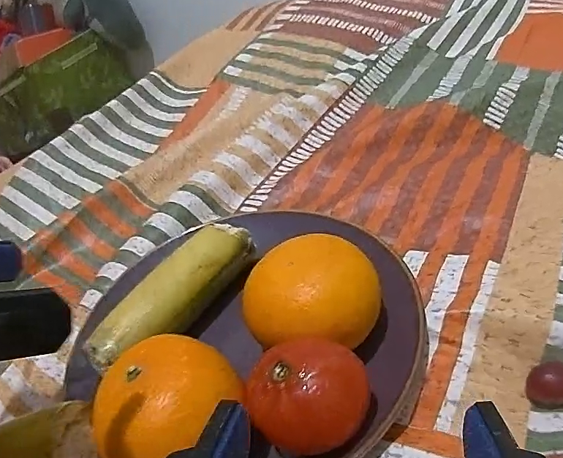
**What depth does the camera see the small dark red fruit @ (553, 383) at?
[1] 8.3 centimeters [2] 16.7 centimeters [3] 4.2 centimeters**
2

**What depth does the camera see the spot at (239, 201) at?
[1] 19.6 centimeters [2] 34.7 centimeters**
2

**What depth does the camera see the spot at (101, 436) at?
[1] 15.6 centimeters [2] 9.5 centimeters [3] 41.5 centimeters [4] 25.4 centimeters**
1

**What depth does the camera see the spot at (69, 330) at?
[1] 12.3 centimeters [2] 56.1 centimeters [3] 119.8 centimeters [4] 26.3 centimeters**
1

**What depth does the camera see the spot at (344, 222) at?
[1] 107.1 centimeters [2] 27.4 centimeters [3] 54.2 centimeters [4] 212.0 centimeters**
2

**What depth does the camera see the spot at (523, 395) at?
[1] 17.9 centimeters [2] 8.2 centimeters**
1

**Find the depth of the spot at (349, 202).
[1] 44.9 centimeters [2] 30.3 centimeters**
2

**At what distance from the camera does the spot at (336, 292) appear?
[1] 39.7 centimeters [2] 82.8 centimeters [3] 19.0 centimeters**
3

